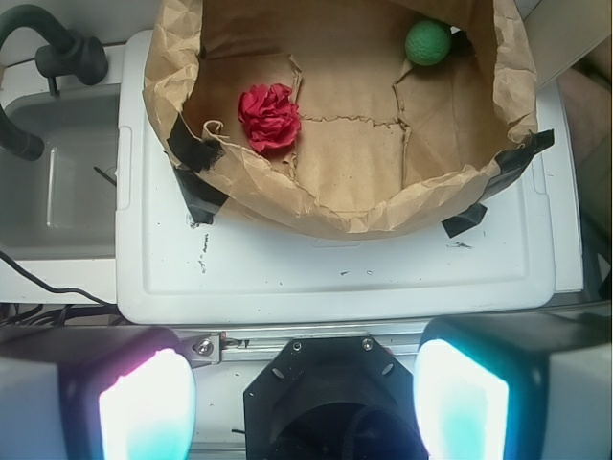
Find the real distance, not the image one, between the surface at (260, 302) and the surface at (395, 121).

213 mm

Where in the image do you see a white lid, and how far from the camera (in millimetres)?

(335, 278), 291 mm

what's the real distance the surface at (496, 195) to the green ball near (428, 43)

154 mm

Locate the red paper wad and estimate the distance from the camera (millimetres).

(269, 115), 266 mm

